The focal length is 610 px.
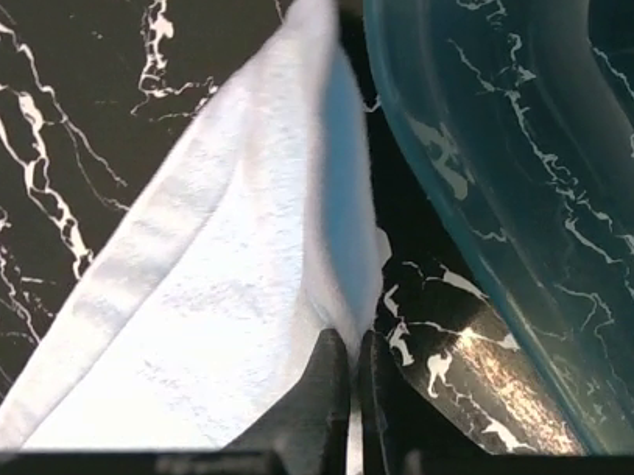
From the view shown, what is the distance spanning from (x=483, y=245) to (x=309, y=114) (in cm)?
8.4

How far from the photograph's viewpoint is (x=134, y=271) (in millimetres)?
316

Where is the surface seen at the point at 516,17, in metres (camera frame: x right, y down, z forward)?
(0.069, -0.076, 0.210)

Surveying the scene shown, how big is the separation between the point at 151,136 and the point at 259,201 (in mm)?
73

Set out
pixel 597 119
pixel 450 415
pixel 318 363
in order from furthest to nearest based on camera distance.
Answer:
pixel 450 415
pixel 597 119
pixel 318 363

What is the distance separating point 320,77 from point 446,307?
0.104 meters

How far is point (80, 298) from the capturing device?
0.344 meters

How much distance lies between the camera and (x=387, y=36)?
0.233 m

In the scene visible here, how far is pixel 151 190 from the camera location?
30.4 cm

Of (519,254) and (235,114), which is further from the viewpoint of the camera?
(235,114)

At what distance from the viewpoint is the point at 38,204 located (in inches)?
13.61

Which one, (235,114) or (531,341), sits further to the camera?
(235,114)

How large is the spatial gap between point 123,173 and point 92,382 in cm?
12.2

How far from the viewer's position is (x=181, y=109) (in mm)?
286

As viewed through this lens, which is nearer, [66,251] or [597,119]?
[597,119]

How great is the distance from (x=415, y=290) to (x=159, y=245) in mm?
130

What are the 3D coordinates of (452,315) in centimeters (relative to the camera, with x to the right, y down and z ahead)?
(5.5, 3.2, 24.5)

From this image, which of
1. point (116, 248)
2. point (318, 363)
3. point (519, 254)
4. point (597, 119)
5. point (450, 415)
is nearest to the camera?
point (318, 363)

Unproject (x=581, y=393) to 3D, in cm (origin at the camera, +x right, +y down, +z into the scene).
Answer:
(10.3, 6.0, 22.6)

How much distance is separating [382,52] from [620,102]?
0.088 m

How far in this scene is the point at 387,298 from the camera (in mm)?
257

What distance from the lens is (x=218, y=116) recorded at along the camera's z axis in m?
0.273

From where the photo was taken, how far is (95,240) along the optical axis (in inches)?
13.04
